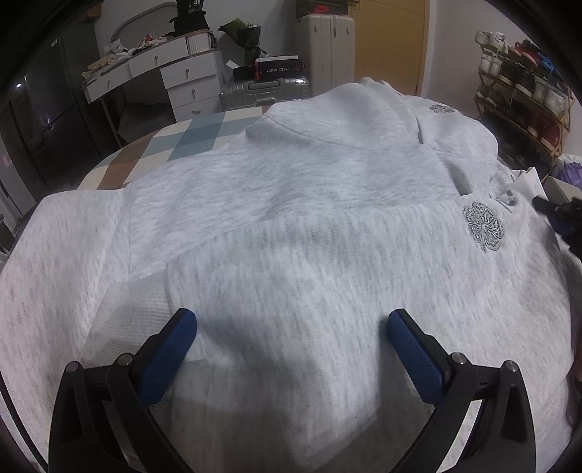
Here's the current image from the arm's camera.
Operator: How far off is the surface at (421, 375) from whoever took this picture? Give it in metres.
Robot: about 0.067 metres
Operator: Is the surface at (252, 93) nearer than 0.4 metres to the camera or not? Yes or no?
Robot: no
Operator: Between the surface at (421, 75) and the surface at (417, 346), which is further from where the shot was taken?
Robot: the surface at (421, 75)
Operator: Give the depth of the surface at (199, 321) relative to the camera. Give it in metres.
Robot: about 0.104 metres
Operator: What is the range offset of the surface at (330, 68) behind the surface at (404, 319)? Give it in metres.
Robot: about 0.884 metres
